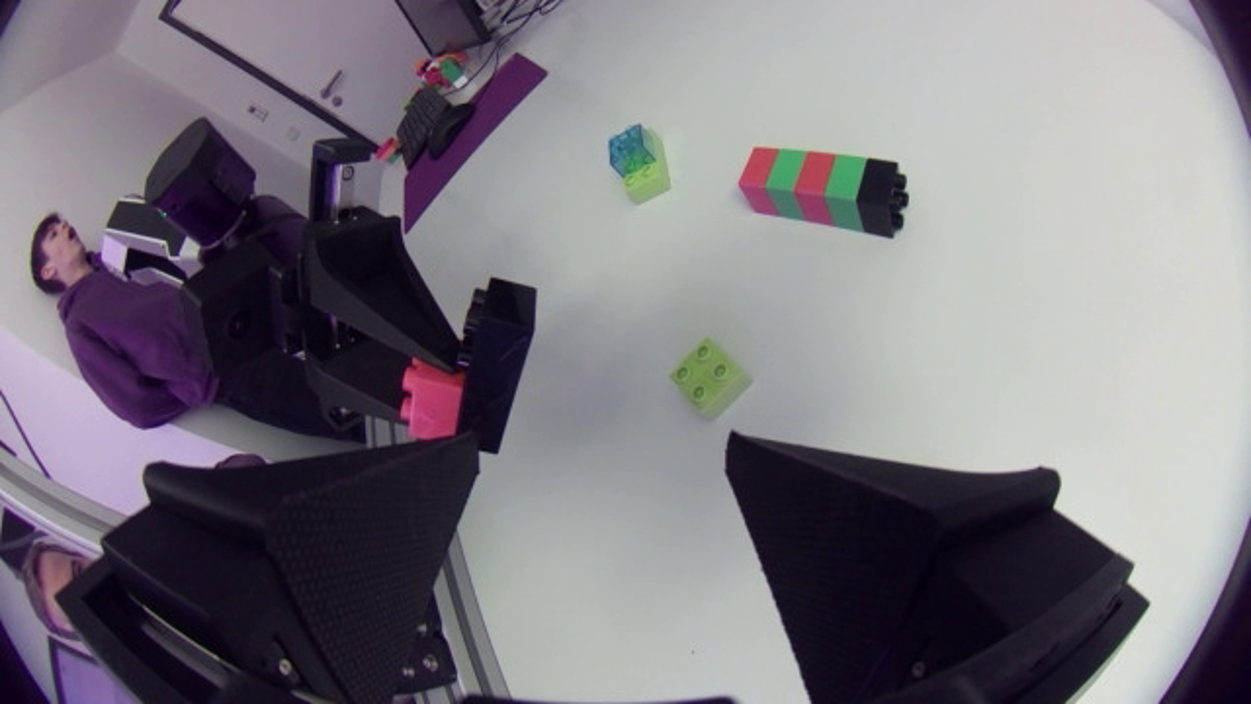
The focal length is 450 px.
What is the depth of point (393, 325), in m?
0.156
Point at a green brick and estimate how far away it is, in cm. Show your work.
Location: (710, 380)
Opposite edges: (687, 356), (732, 402)
Size in pixels = sqrt((732 - 687)^2 + (402 - 356)^2) = 64 px
True size ≈ 3.6 cm
Distance = focal length * true size / size in pixels = 450 * 3.6 / 64 = 25.3 cm
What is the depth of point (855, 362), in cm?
20.4
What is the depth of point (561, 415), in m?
0.313
